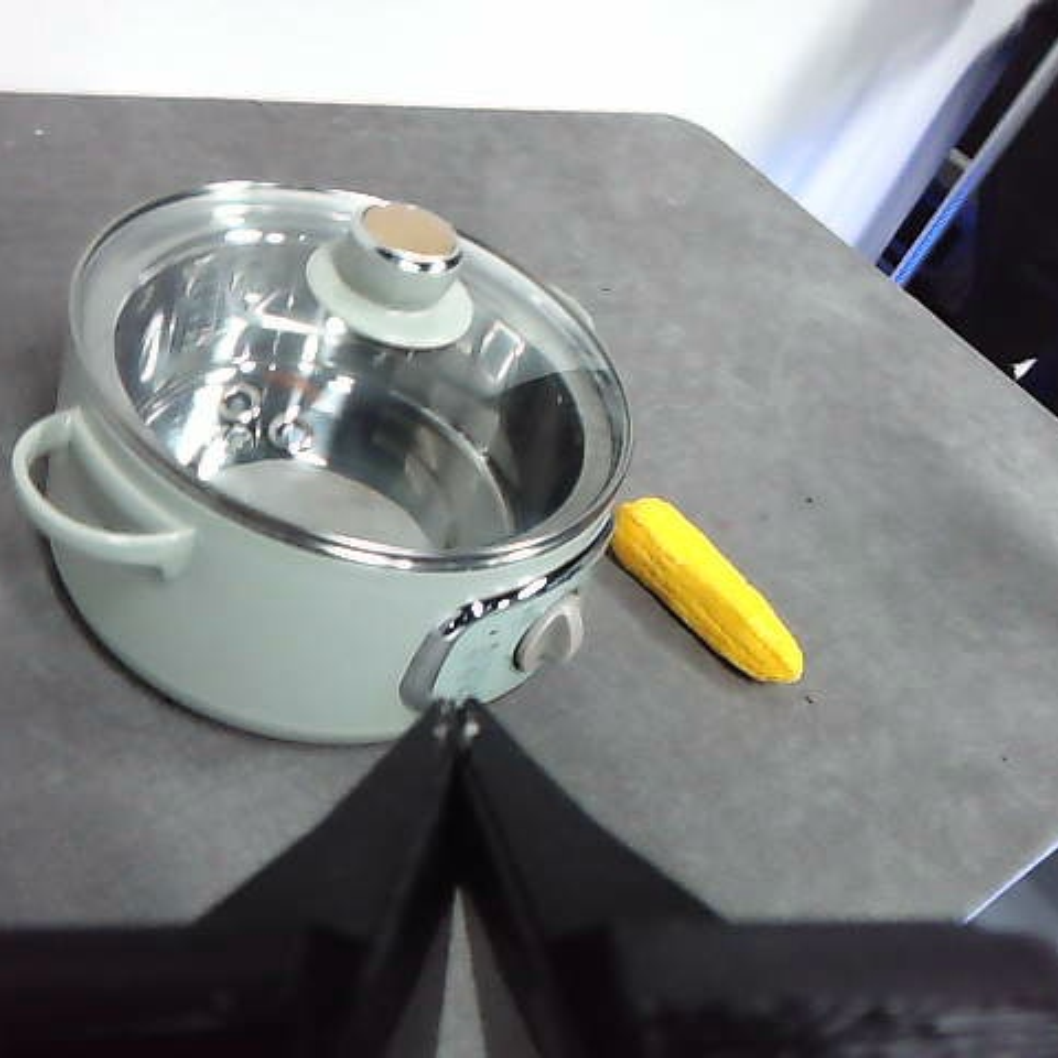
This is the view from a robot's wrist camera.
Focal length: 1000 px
Operator: Moving the lid which way, right or left, would make it less off-centre in the picture?
Robot: Right
Operator: If the yellow corn cob were shoved straight away from the lid, which way would it slide in the camera's view, left or right?
Robot: Right
